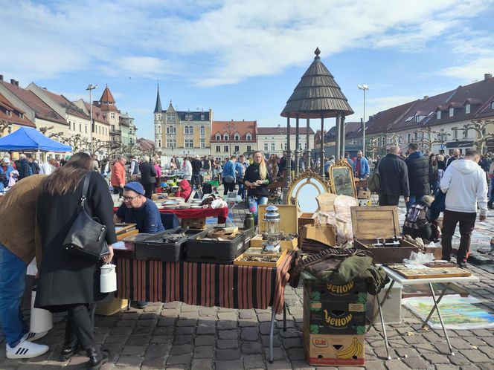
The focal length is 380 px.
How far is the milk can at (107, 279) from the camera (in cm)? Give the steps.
Edge pixels: (108, 262), (109, 293)
Real size ≈ 24.7 cm
Size in the image = sqrt((109 - 108)^2 + (293 - 262)^2) = 31 px
Depth = focal length * real size / size in the image = 380 * 24.7 / 31 = 302.8 cm
